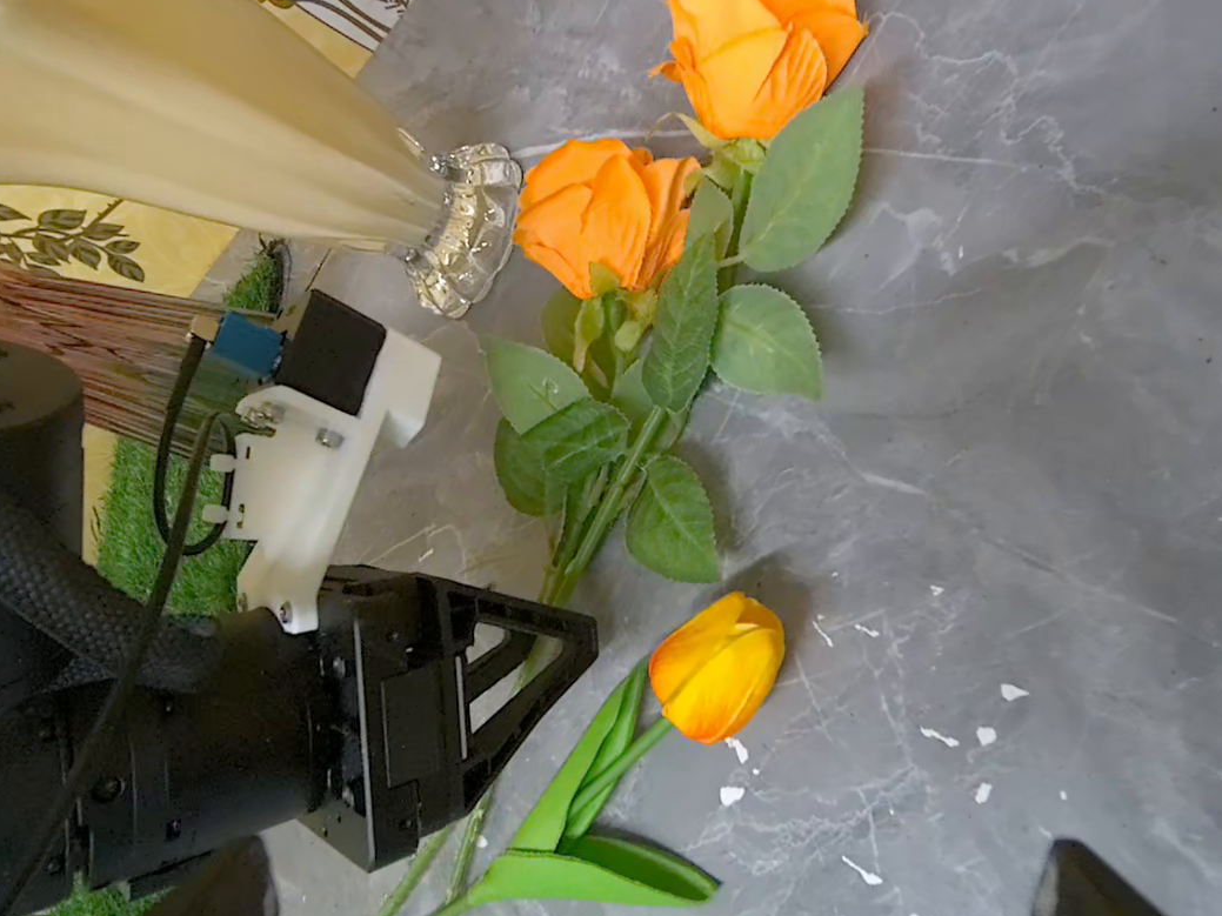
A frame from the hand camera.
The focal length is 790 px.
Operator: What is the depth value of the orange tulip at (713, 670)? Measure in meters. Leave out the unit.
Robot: 0.238
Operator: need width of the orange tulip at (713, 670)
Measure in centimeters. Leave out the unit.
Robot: 4.4
